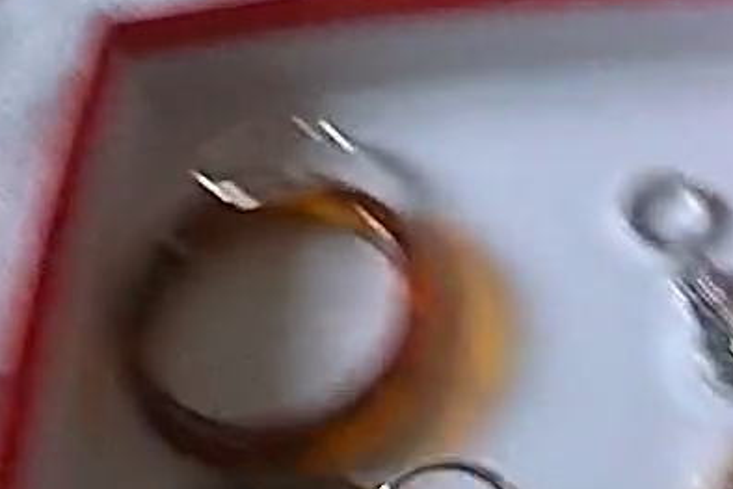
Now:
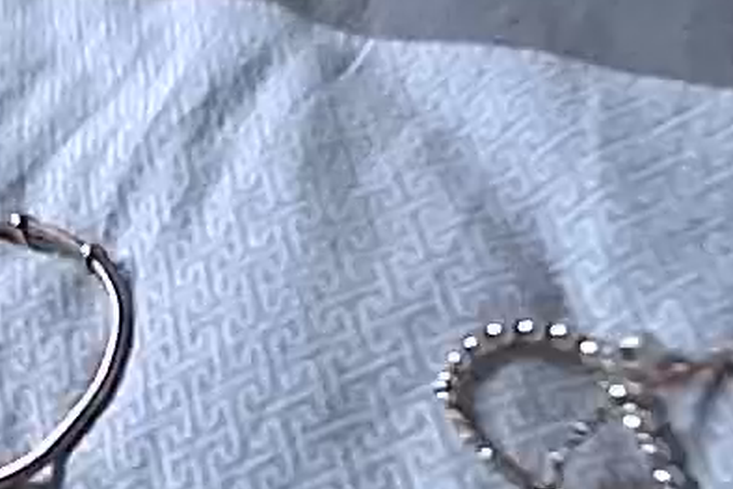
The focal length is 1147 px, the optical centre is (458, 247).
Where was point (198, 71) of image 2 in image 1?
out of view
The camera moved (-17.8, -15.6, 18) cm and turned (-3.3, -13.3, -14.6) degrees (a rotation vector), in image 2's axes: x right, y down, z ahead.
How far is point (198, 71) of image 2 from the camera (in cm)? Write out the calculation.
Same point in image 1: out of view, so can't triangulate
Estimated depth: about 27.5 cm
